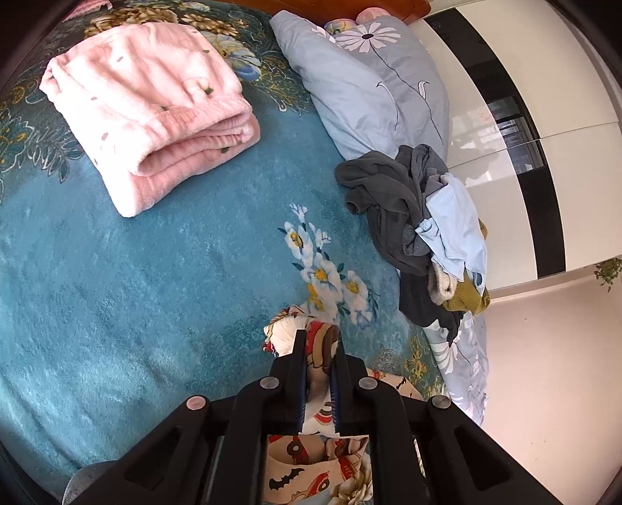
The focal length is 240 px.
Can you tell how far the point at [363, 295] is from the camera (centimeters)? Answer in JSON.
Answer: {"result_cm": 42.4}
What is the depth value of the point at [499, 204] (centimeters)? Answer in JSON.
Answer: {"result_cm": 124.9}
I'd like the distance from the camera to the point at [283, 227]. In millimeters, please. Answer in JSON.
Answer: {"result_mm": 333}
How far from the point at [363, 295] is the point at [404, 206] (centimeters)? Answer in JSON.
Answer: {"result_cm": 18.1}
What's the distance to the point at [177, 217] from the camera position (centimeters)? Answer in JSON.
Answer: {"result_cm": 22.3}
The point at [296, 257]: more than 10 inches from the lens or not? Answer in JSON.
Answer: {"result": true}
